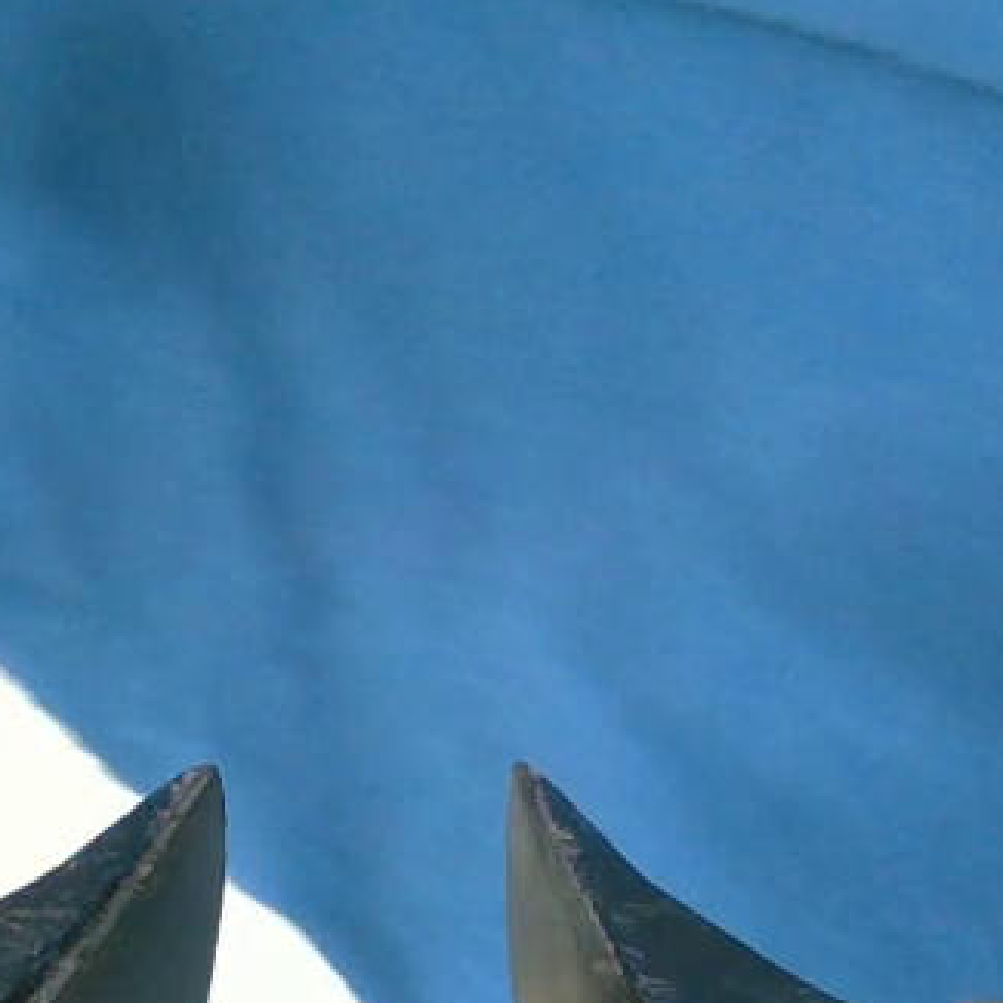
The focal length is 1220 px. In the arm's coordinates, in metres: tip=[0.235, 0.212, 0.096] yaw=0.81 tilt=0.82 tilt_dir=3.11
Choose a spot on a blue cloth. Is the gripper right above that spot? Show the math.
Blue cloth: pixel (745, 374)
Spot straight below the gripper: (654, 639)
Gap right in the picture ≈ 0.013 m
Gap up in the picture ≈ 0.047 m
Picture right, in the arm's axes = (cos(yaw), sin(yaw)) = (cos(0.81), sin(0.81)) = (0.689, 0.724)
Picture up, in the arm's axes = (-sin(yaw), cos(yaw)) = (-0.724, 0.689)
Move = gap right · picture right + gap up · picture up = 0.013 · (0.689, 0.724) + 0.047 · (-0.724, 0.689) = (-0.025, 0.042) m
Target = tip + move = (0.235, 0.212) + (-0.025, 0.042) = (0.210, 0.254) m
Distance to move = √((-0.025)² + 0.042²) = 0.049 m
Lined up (within 0.02 m)? 0.049 ≥ 0.02, so no
